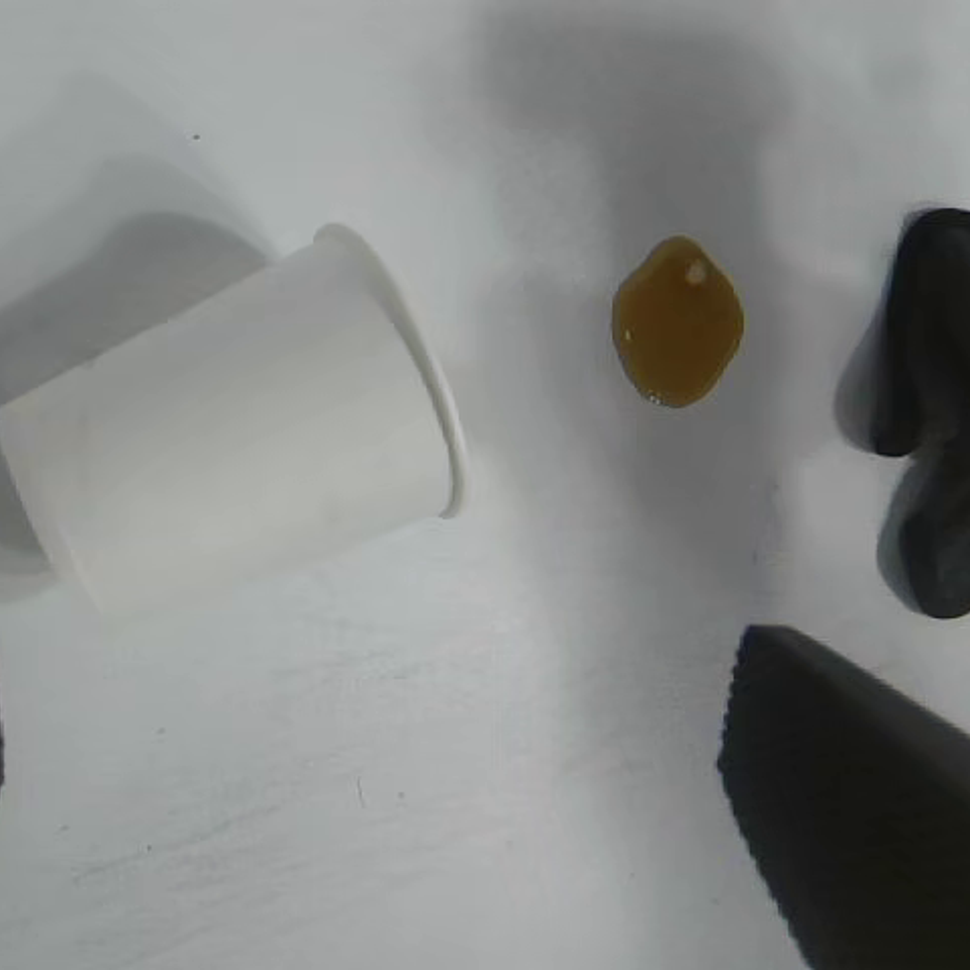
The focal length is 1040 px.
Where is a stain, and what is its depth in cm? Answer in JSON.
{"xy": [680, 322], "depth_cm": 29.4}
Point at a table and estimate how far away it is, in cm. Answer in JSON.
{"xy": [382, 768], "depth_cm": 27.2}
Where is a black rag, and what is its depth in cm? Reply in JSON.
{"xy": [948, 465], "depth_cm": 33.1}
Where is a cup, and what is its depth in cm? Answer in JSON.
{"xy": [231, 419], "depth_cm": 18.8}
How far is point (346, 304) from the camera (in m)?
0.195
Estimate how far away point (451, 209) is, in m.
0.265
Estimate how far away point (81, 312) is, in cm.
22.9
